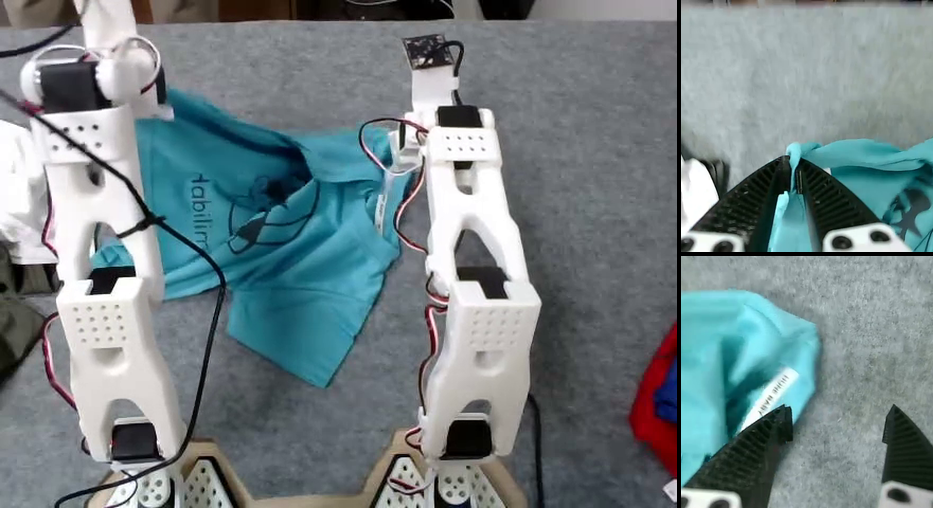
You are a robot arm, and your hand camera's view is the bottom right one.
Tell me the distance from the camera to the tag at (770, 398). 14.3 cm.
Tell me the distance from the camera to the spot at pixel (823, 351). 16.4 cm.
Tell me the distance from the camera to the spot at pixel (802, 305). 16.2 cm.
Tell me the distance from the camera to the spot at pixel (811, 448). 17.0 cm.
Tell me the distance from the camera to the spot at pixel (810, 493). 17.3 cm.
